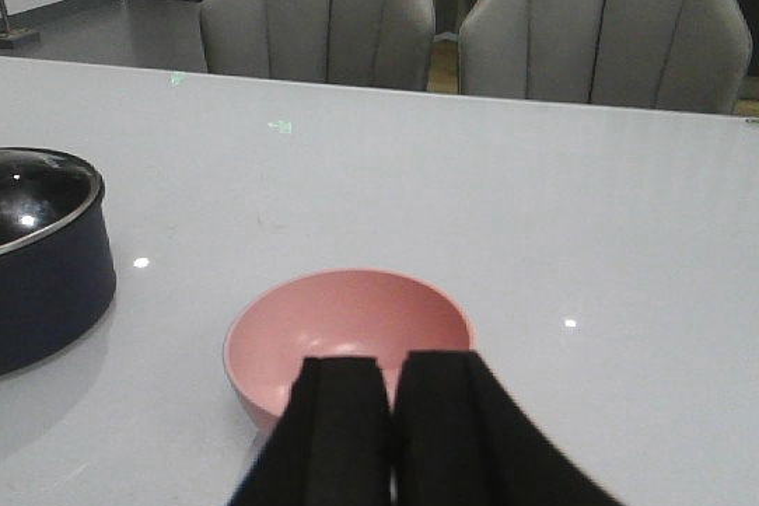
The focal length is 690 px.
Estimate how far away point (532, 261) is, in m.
0.55
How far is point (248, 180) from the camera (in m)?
0.68
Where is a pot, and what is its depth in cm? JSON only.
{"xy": [23, 272], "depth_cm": 40.5}
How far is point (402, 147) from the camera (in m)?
0.75
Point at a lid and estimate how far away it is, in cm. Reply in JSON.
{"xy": [25, 192], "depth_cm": 48.3}
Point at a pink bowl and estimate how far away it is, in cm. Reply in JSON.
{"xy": [338, 311], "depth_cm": 42.2}
